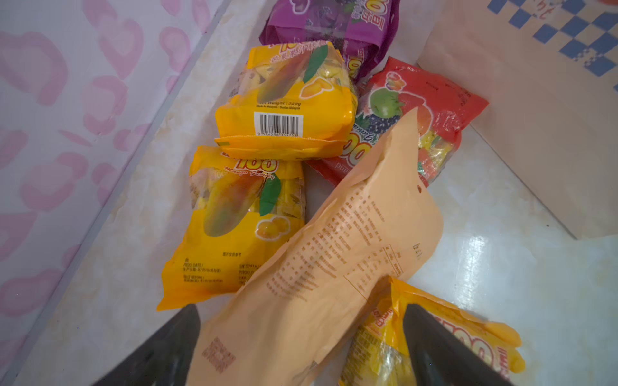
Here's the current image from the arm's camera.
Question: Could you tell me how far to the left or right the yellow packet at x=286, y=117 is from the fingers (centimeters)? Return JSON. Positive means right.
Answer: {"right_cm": -1.1}

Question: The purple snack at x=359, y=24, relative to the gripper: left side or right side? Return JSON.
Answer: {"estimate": "right"}

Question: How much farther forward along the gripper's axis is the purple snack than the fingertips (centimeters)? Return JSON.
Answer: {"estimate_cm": 24.6}

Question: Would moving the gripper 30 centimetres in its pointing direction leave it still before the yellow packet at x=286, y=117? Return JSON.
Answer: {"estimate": false}

